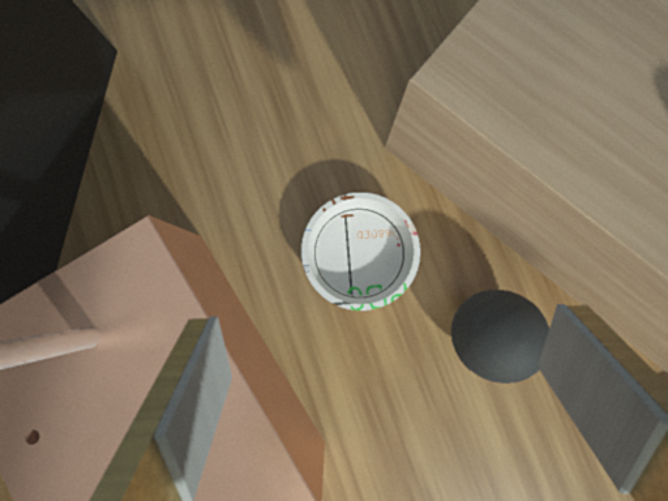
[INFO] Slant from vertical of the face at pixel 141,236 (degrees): 90 deg
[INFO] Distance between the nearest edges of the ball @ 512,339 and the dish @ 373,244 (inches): 1 in
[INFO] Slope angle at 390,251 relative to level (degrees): 0 deg
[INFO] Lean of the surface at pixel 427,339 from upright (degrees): 90 deg
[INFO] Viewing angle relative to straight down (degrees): 6 deg
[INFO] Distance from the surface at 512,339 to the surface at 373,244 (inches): 3 in
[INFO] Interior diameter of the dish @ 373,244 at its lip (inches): 2 in
